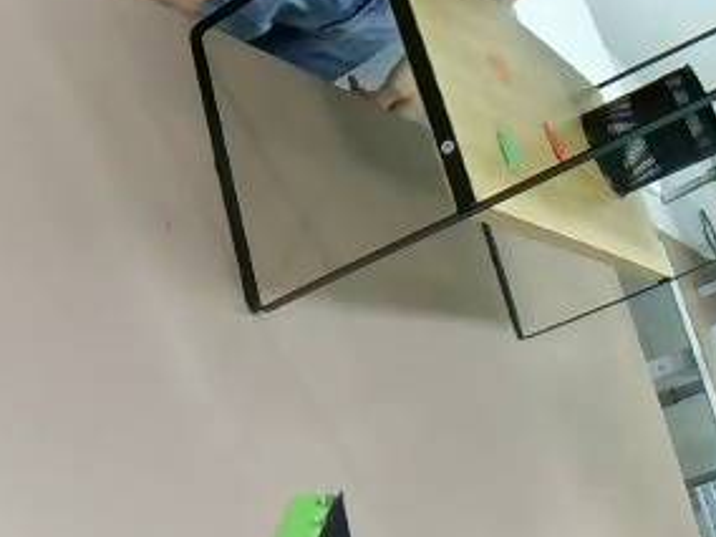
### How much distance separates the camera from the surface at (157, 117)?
Depth: 0.556 metres.

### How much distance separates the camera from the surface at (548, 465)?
Depth: 0.853 metres.

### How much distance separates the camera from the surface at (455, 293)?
Depth: 0.824 metres.

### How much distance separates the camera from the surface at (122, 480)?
Depth: 0.424 metres.

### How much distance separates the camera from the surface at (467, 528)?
Depth: 0.682 metres.

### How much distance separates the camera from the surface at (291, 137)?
Depth: 0.686 metres.

